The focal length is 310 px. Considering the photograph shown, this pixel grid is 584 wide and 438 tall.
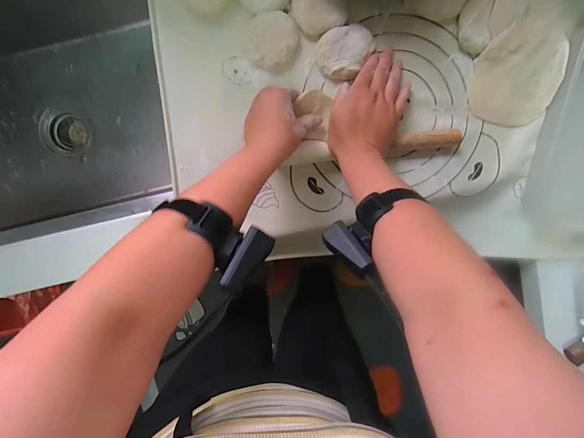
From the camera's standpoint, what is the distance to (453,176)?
49.3 centimetres

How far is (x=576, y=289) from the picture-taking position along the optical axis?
52.0 centimetres

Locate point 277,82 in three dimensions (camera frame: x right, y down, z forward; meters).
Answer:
(-0.021, -0.205, 0.462)

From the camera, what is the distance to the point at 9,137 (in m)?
0.64

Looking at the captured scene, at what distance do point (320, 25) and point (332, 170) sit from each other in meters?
0.21

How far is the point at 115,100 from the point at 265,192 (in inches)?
16.40

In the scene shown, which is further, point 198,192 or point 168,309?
point 198,192

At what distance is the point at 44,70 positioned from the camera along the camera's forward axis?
623 mm

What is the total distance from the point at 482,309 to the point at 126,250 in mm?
285

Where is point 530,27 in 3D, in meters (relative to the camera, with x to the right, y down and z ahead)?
(0.344, -0.276, 0.443)

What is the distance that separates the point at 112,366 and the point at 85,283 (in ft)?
0.22

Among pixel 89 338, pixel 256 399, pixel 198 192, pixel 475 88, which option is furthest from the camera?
pixel 475 88

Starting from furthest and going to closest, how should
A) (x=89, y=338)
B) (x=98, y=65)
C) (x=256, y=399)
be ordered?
(x=98, y=65), (x=256, y=399), (x=89, y=338)

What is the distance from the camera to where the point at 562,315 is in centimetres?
52.8

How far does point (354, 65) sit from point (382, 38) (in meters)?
0.07

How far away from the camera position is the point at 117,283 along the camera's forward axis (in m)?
0.23

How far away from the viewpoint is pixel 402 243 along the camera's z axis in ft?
0.98

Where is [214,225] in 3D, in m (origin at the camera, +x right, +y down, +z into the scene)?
(-0.073, 0.006, 0.293)

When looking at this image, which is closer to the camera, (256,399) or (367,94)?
(256,399)

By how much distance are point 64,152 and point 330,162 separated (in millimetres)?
571

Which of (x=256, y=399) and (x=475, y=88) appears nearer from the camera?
(x=256, y=399)

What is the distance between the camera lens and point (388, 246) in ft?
1.02

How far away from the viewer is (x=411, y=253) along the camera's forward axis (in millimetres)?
287
